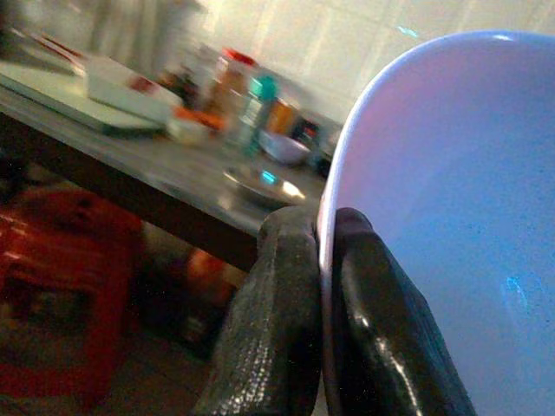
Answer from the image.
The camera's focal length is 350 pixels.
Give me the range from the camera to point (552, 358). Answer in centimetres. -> about 13.0 centimetres
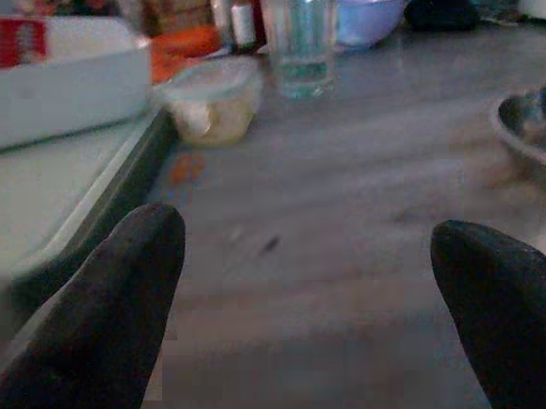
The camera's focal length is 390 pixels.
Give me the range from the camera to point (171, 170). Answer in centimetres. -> about 27.1 centimetres
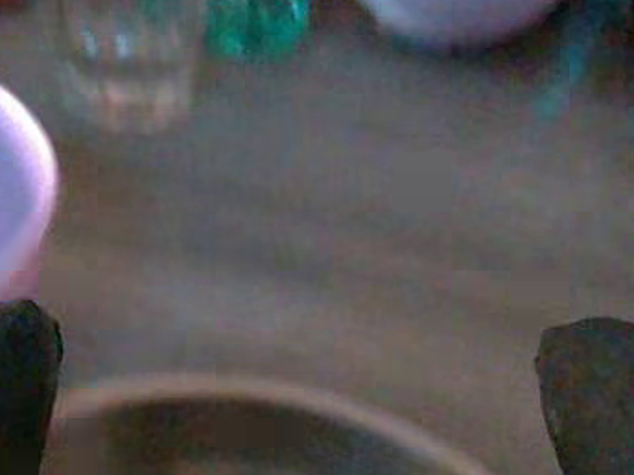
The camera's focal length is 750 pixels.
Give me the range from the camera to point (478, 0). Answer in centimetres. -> about 39.4 centimetres
